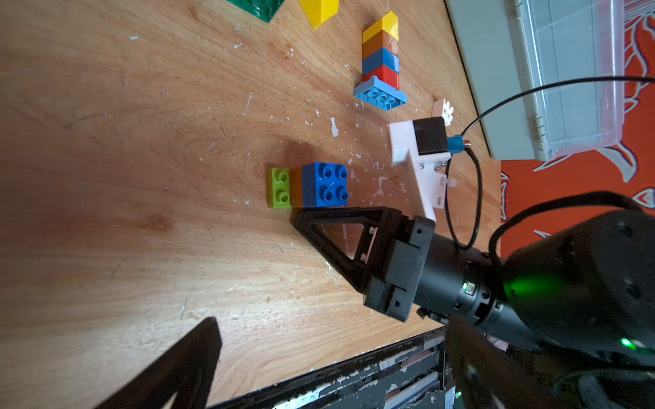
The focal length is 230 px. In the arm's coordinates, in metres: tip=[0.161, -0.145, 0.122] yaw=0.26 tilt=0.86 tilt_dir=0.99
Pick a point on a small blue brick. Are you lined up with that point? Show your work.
Small blue brick: pixel (374, 91)
Going straight down, the gripper lands at: (238, 274)
Error right in the image ≈ 0.137 m
Error up in the image ≈ 0.172 m
Image right, in the arm's axes = (cos(yaw), sin(yaw)) = (cos(0.26), sin(0.26)) = (0.966, 0.257)
Image up, in the arm's axes = (-sin(yaw), cos(yaw)) = (-0.257, 0.966)
Move = error right × image right + error up × image up = 0.137 × (0.966, 0.257) + 0.172 × (-0.257, 0.966) = (0.088, 0.201) m
New position = tip + move = (0.161, -0.145) + (0.088, 0.201) = (0.249, 0.056) m
Distance to move = √(0.088² + 0.201²) = 0.219 m
Lined up (within 0.02 m)? 0.219 ≥ 0.02, so no
